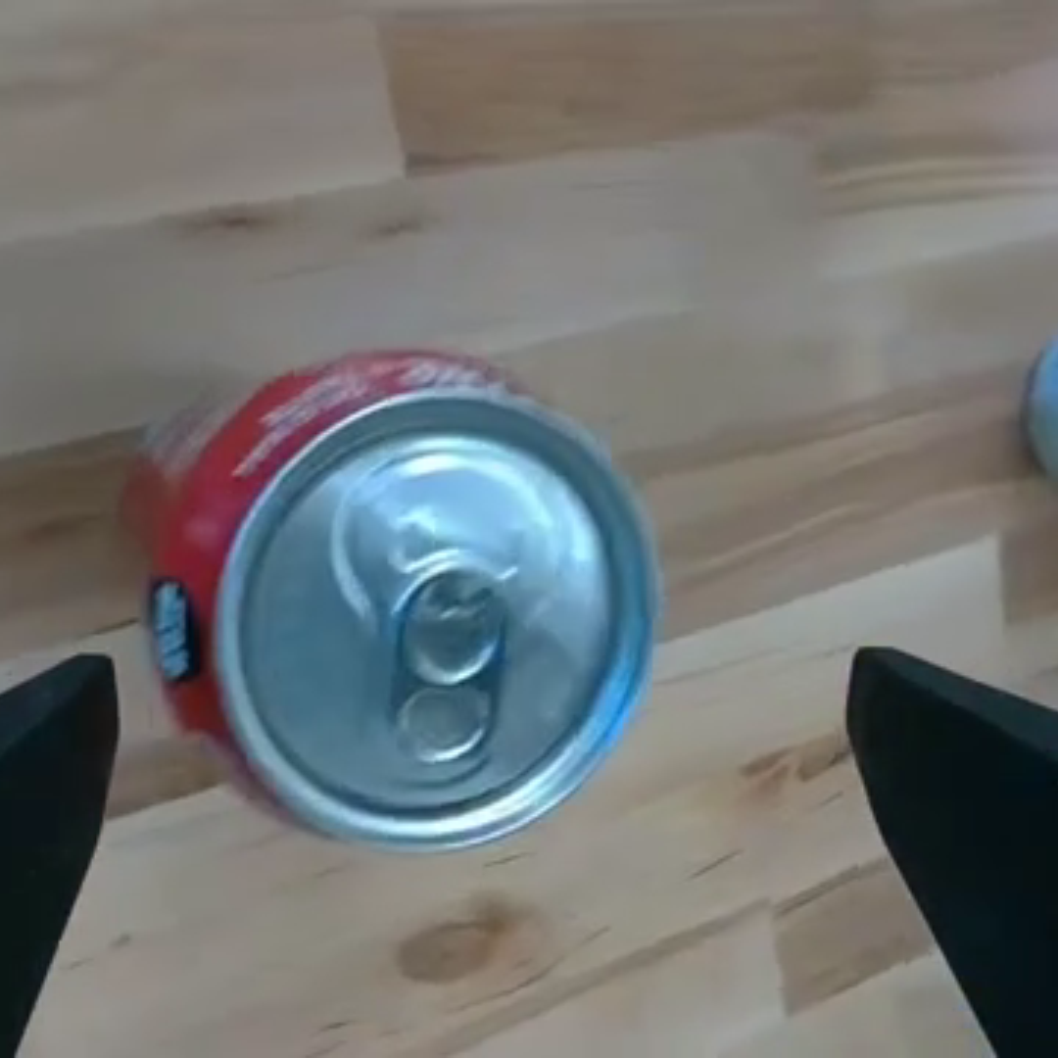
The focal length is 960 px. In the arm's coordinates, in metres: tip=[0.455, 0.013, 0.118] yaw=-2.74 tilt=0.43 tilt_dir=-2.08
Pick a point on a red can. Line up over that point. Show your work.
Red can: pixel (389, 601)
Spot straight below the gripper: (468, 694)
Error right in the picture ~ -0.009 m
Error up in the picture ~ 0.012 m
Picture right, in the arm's axes = (cos(yaw), sin(yaw)) = (cos(-2.74), sin(-2.74)) = (-0.920, -0.391)
Picture up, in the arm's axes = (-sin(yaw), cos(yaw)) = (0.391, -0.920)
Move = error right * picture right + error up * picture up = -0.009 * (-0.920, -0.391) + 0.012 * (0.391, -0.920) = (0.013, -0.008) m
Goal = tip + move = (0.455, 0.013) + (0.013, -0.008) = (0.468, 0.005) m
Distance to move = sqrt(0.013**2 + (-0.008)**2) = 0.015 m
Lined up to begin with (within 0.02 m)? 0.015 < 0.02, so yes
